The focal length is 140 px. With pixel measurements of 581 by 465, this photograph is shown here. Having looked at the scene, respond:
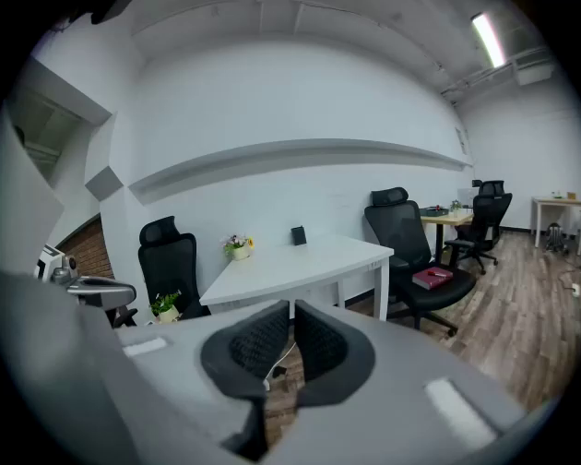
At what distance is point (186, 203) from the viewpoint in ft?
2.895

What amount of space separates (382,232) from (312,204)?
62.0 centimetres

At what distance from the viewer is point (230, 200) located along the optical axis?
0.948 metres

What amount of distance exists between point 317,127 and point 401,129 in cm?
106.4

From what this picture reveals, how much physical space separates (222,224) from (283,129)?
79.7 centimetres

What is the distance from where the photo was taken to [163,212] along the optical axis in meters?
0.848

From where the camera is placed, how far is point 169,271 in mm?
738

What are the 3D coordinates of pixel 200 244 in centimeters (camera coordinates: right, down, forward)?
(-67.0, 8.7, 93.5)

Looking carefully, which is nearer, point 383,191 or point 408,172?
point 383,191

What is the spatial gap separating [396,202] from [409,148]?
0.799 m

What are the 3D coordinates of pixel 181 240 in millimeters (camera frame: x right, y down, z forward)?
(-712, 53, 775)

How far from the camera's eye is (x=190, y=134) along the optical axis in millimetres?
702

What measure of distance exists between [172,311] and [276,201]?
1.027m

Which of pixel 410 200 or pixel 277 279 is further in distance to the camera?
pixel 410 200

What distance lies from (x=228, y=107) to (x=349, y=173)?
1.092 metres

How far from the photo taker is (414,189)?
133.8 cm

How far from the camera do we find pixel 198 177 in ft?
2.891

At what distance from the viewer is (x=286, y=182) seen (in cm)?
101.4

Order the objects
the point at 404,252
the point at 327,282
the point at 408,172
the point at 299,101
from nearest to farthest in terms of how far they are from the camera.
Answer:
the point at 327,282, the point at 299,101, the point at 404,252, the point at 408,172

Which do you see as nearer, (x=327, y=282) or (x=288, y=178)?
(x=327, y=282)

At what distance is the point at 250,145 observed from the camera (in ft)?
2.628

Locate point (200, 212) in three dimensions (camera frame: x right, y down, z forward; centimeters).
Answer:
(-65.8, -14.4, 91.3)

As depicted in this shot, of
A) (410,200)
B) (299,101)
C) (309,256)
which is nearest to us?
(309,256)
